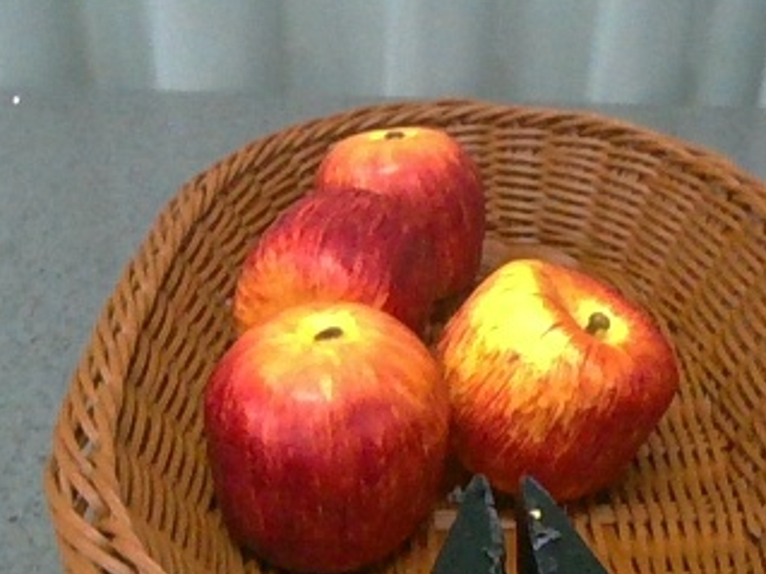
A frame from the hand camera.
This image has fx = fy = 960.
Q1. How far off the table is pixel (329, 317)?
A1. About 75 millimetres.

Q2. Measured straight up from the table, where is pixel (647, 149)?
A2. About 64 millimetres.

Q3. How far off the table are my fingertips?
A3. About 142 millimetres.

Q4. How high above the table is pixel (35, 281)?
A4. About 0 millimetres.

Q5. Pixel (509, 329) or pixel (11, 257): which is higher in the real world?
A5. Pixel (509, 329).

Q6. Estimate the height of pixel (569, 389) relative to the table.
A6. About 62 millimetres.

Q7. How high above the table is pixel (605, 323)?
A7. About 67 millimetres.

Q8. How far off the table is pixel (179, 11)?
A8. About 55 millimetres.

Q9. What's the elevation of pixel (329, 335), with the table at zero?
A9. About 74 millimetres.

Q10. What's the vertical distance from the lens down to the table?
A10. About 211 millimetres.

